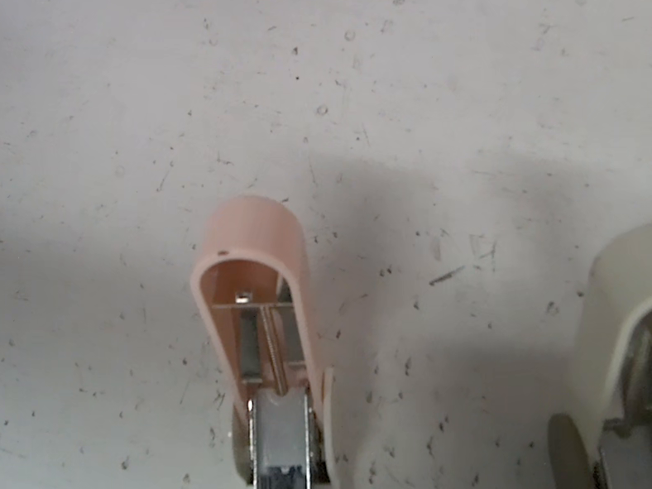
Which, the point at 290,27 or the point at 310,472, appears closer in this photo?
the point at 310,472

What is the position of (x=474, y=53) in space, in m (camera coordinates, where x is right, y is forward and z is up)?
(0.051, 0.189, 0.062)

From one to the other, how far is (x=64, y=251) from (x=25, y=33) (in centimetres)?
8.7

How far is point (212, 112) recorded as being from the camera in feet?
0.64

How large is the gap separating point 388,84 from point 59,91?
0.396ft

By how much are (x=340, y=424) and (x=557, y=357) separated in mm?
65

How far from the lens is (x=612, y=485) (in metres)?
0.14

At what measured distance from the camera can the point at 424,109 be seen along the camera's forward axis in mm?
186

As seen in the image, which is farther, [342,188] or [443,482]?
[342,188]

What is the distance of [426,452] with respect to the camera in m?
0.16

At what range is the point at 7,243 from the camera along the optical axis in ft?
0.62

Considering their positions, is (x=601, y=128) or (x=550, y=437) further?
(x=601, y=128)

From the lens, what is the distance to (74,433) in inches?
6.77

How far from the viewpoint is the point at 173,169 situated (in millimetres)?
190

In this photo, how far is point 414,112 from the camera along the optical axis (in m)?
0.19

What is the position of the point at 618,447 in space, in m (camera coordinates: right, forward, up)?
(0.071, 0.138, -0.045)

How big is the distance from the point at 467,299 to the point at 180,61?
127 millimetres

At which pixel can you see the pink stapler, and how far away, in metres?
(259, 317), 0.122 metres
